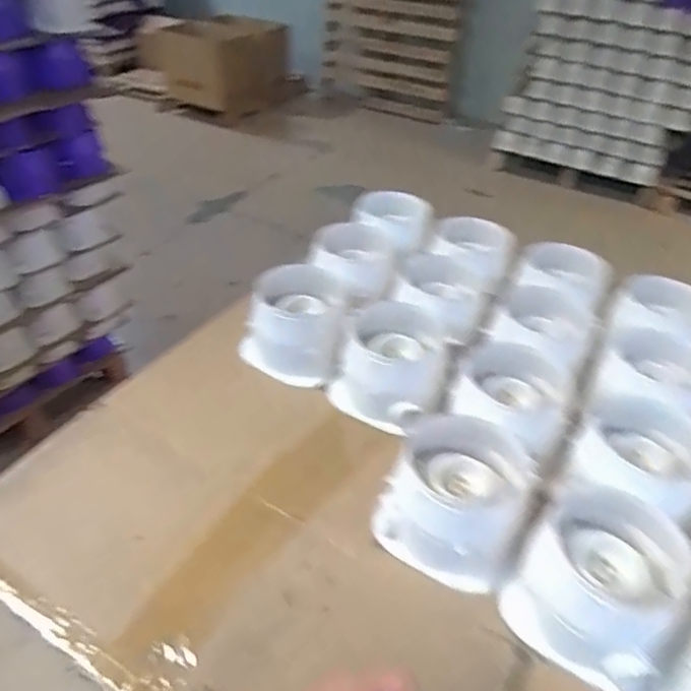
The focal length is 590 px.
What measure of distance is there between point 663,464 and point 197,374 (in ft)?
1.725

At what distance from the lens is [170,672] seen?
495mm

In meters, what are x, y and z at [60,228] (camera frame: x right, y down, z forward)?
(-0.741, -0.305, 1.537)

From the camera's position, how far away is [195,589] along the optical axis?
0.533 meters

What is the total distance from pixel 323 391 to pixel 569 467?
302 mm

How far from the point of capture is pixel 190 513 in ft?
2.049

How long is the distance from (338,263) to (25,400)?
4.513 ft

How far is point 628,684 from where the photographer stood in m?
0.487

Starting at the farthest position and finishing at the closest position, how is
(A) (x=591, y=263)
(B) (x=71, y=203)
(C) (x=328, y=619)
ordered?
(B) (x=71, y=203)
(A) (x=591, y=263)
(C) (x=328, y=619)

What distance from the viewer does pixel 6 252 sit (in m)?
1.447

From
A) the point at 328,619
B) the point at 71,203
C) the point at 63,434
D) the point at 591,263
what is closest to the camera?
the point at 328,619

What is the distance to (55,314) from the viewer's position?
1675 mm

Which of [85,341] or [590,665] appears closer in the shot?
[590,665]

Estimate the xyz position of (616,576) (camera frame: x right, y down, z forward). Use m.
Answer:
(0.231, 0.197, 0.504)

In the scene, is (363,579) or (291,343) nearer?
(363,579)

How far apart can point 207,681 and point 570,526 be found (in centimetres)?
34.6

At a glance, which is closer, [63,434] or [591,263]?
[63,434]

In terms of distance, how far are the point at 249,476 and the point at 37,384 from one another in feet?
4.563

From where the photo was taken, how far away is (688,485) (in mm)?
590

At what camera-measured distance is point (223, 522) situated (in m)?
0.596

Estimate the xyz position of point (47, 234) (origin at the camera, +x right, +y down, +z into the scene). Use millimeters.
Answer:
(-762, -284, 1511)

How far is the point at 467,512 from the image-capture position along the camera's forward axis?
556 mm

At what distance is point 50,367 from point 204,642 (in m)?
1.482
